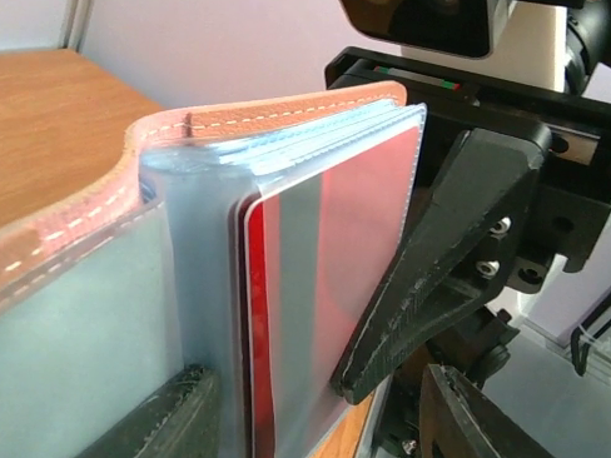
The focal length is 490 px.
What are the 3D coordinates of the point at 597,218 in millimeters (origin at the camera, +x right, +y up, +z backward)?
(89, 3, -147)

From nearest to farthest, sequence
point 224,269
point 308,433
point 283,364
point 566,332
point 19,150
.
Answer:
point 224,269, point 283,364, point 308,433, point 19,150, point 566,332

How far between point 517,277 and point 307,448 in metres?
0.095

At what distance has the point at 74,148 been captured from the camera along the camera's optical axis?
0.631m

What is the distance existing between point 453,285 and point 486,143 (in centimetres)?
5.0

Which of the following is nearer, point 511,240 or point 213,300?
point 213,300

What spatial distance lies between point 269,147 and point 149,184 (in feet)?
0.068

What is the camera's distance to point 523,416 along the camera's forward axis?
0.606m

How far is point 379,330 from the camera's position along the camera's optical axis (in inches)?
4.88

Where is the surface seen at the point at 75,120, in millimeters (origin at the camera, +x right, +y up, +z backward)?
(-320, 151, -682)

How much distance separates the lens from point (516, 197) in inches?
5.17

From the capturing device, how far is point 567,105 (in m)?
0.139

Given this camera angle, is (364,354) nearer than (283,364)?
No

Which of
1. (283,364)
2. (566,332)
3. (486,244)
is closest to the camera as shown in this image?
(283,364)

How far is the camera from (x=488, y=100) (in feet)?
0.492

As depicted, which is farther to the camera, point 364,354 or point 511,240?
point 511,240

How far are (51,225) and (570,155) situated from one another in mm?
140

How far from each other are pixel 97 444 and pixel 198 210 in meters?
0.034

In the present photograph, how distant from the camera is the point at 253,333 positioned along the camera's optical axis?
0.277ft

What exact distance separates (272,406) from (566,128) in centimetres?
11.2

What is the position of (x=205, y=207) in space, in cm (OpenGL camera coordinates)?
(-1.5, 0.3, -7.4)

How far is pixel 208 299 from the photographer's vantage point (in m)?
0.080

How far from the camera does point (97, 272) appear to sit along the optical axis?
0.065 metres
